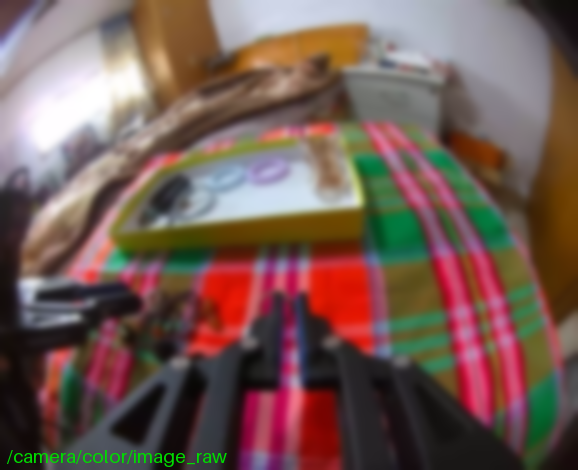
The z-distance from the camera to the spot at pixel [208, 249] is 19.6 centimetres.
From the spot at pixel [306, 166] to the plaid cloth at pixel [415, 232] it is 14.7 centimetres.
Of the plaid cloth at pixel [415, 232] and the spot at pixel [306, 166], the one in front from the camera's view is the plaid cloth at pixel [415, 232].
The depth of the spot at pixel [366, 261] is 15.7 centimetres.
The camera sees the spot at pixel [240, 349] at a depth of 7.1 centimetres.
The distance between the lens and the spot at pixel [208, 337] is 13.9 centimetres.
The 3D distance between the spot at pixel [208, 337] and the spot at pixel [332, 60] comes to 136.3 centimetres.
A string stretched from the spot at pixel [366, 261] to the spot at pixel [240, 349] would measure 11.7 centimetres.
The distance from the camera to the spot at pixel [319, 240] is 17.5 centimetres.
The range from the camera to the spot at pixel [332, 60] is 91.2 centimetres.
